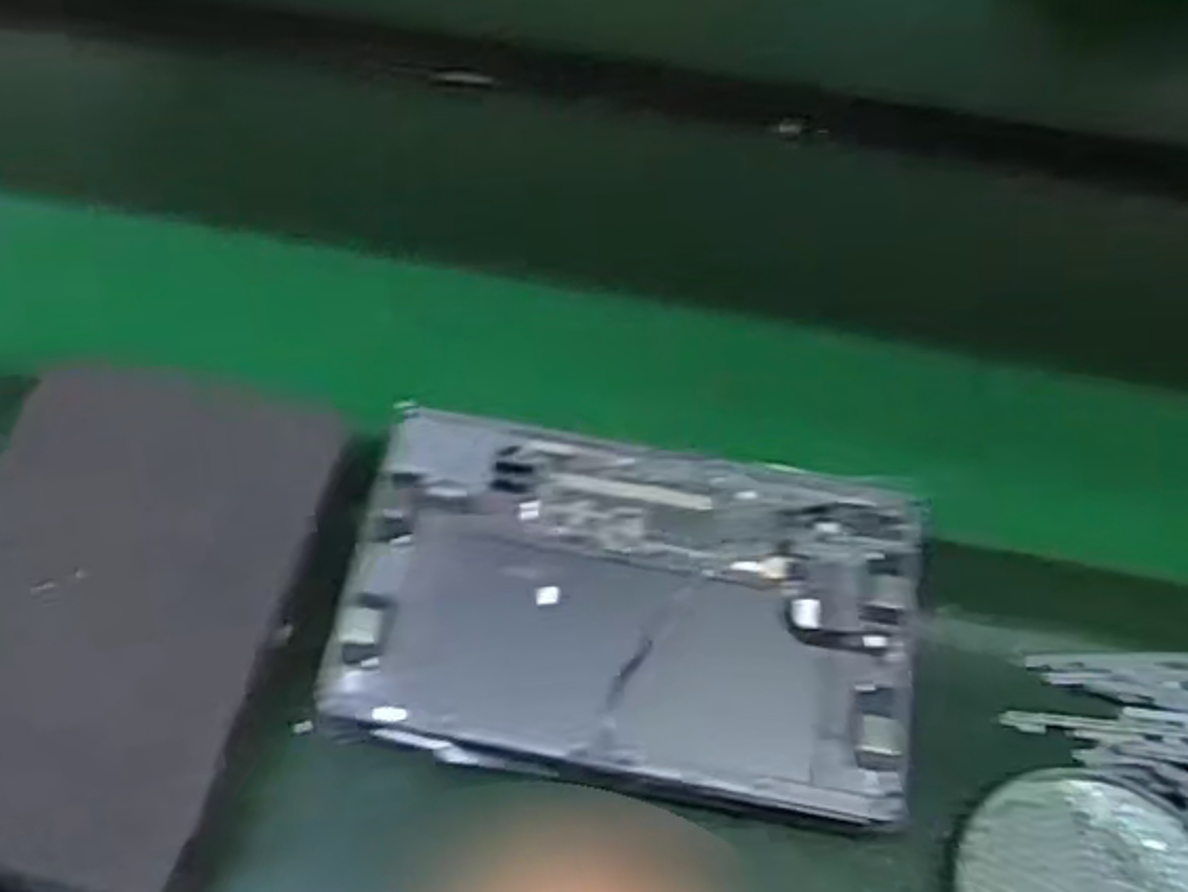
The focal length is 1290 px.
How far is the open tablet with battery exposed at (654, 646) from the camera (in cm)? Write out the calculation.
Endpoints: (348, 566), (914, 662)
True size ≈ 27.0 cm
Apparent size = √((914 − 348)² + (662 − 566)²) = 574 px
Distance = focal length × true size / apparent size = 1290 × 27.0 / 574 = 60.7 cm
